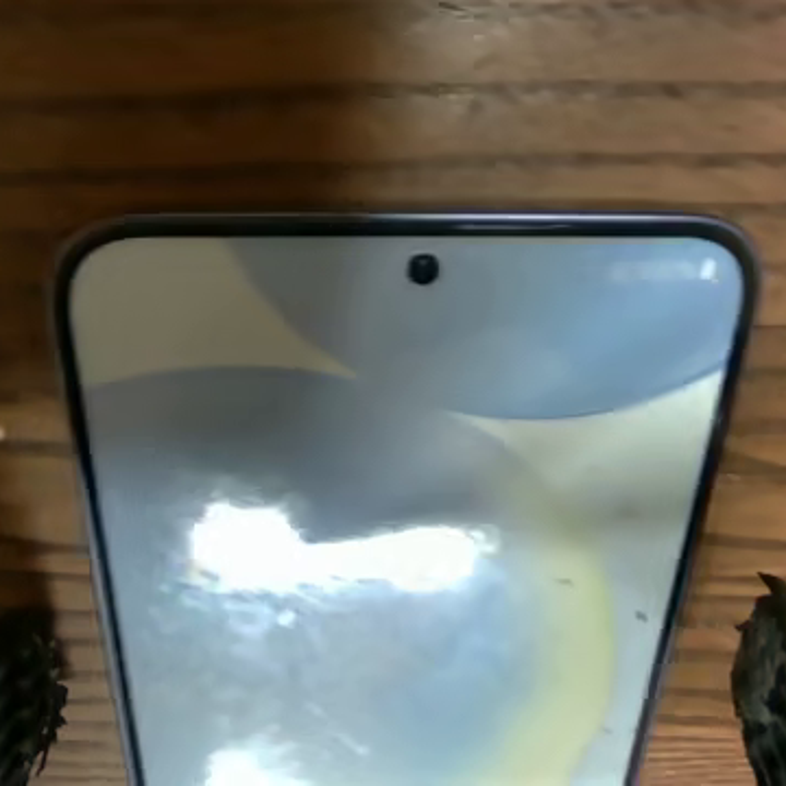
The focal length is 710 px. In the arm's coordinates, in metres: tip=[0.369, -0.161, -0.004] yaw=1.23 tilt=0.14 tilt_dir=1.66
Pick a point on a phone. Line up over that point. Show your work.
Phone: pixel (400, 402)
Where the gripper would land: (360, 624)
Gap right in the picture ≈ 0.004 m
Gap up in the picture ≈ 0.033 m
Picture right, in the arm's axes = (cos(yaw), sin(yaw)) = (cos(1.23), sin(1.23)) = (0.334, 0.942)
Picture up, in the arm's axes = (-sin(yaw), cos(yaw)) = (-0.942, 0.334)
Move = gap right * picture right + gap up * picture up = 0.004 * (0.334, 0.942) + 0.033 * (-0.942, 0.334) = (-0.030, 0.015) m
Target = tip + move = (0.369, -0.161) + (-0.030, 0.015) = (0.339, -0.146) m
Distance to move = sqrt((-0.030)^2 + 0.015^2) = 0.034 m
Lined up to begin with (within 0.02 m)? 0.034 >= 0.02, so no
